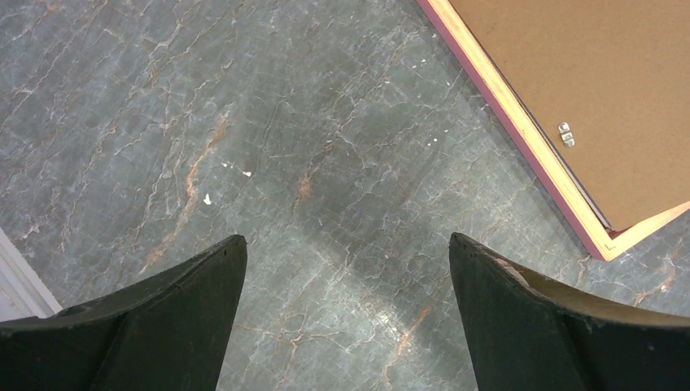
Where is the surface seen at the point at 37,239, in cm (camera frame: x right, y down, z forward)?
(-31.3, 4.2, 34.9)

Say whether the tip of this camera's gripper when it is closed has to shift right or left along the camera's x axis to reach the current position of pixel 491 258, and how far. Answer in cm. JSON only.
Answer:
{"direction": "right", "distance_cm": 4.5}

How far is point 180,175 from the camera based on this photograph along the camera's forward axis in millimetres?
345

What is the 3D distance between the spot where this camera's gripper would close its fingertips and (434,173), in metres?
0.211

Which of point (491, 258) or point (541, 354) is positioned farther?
point (491, 258)

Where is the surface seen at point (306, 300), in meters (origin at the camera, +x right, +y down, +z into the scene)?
(-0.043, 0.102, 0.344)

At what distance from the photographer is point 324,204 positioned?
0.342m

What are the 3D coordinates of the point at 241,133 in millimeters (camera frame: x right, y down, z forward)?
(-107, -61, 343)

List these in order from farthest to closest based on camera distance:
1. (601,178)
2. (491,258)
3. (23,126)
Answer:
(23,126), (601,178), (491,258)

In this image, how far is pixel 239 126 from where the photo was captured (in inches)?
13.52

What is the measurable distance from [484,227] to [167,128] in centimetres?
32.5

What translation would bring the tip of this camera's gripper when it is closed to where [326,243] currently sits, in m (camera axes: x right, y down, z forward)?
(-0.021, 0.027, 0.194)

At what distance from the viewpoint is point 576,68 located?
320mm

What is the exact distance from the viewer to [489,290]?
0.105 metres

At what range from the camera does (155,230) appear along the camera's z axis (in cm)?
34.6

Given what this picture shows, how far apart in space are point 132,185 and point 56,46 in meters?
0.158

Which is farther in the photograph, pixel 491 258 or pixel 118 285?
pixel 118 285

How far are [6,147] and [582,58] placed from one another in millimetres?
561

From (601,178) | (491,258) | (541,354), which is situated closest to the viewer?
(541,354)

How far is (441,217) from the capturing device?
340 mm

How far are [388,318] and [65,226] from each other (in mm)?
334

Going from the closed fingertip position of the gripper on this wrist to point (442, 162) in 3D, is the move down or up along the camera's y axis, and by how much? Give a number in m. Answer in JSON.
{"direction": "up", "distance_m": 0.051}

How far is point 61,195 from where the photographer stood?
348 millimetres

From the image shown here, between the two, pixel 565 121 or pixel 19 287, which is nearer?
pixel 565 121

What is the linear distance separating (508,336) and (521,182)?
27.8 centimetres

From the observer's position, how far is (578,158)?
329mm

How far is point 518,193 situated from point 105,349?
13.59 inches
